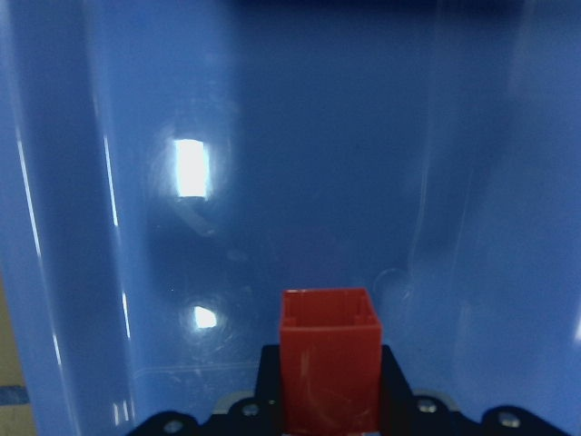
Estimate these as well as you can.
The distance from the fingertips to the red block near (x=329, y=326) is 2.8 centimetres.
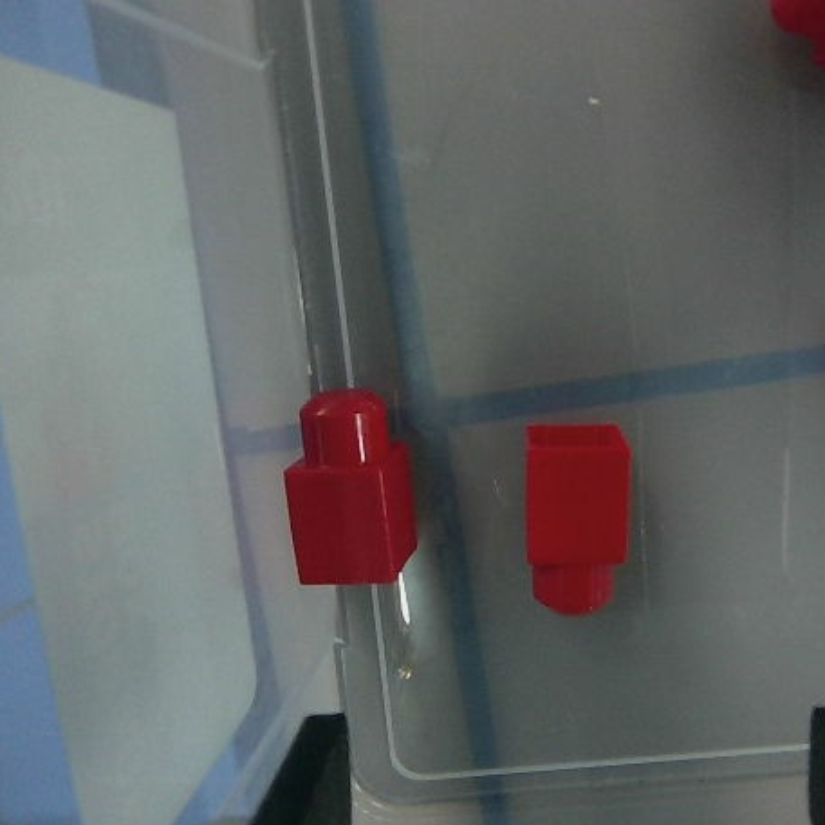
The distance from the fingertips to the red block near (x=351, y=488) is 11.5 centimetres.
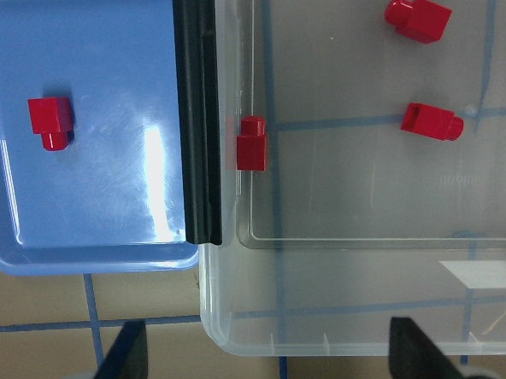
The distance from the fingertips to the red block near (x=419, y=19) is 36.7 centimetres.
